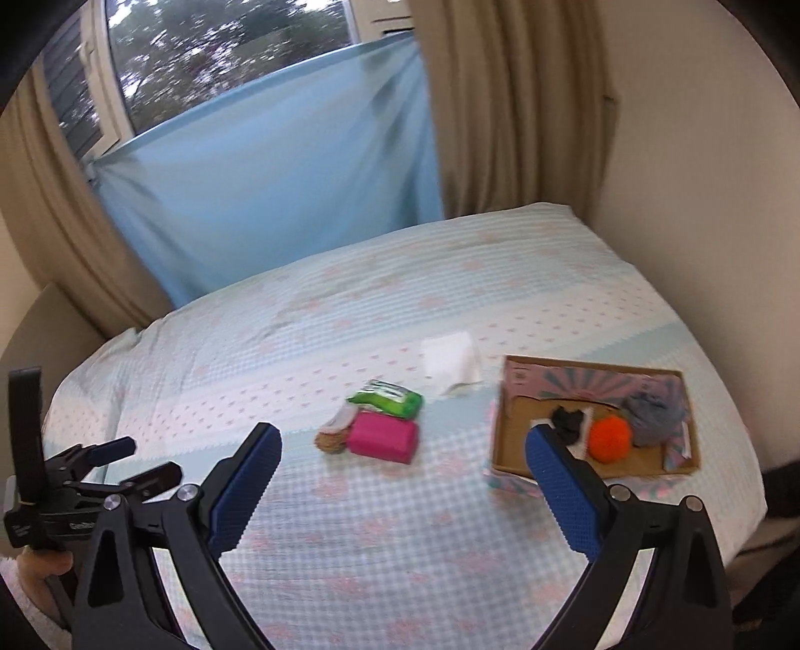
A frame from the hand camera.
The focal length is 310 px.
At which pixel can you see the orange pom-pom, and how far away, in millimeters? (608, 439), 352mm
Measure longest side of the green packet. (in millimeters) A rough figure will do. 107mm
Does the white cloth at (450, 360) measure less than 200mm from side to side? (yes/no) yes
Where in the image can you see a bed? (349, 524)
